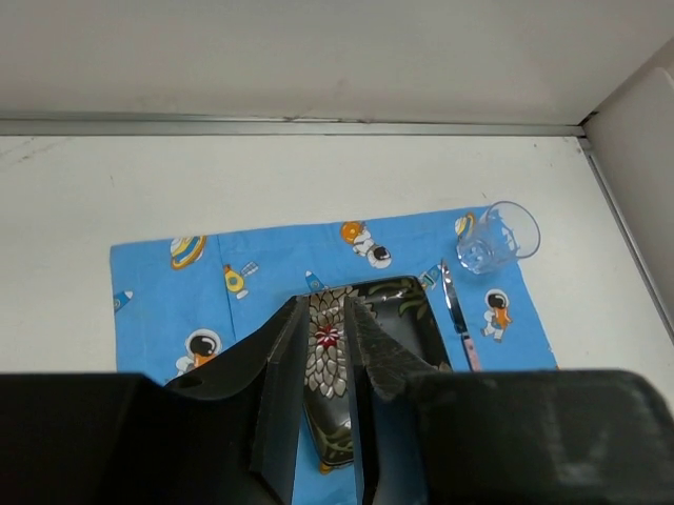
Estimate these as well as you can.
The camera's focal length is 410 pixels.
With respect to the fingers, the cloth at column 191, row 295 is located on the left.
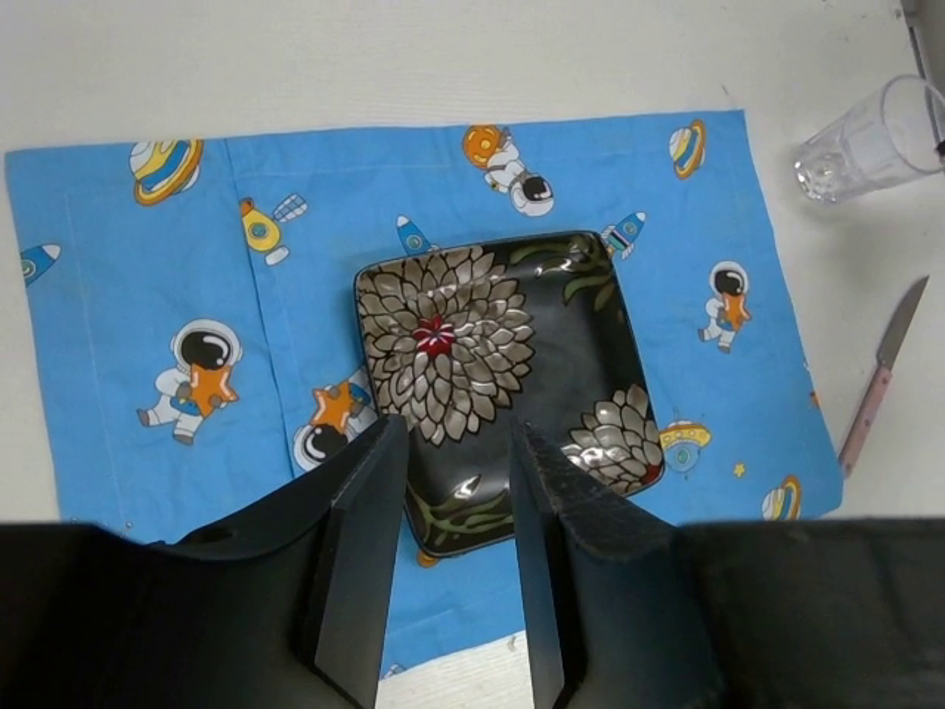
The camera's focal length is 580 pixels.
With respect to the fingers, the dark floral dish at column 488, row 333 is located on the right.
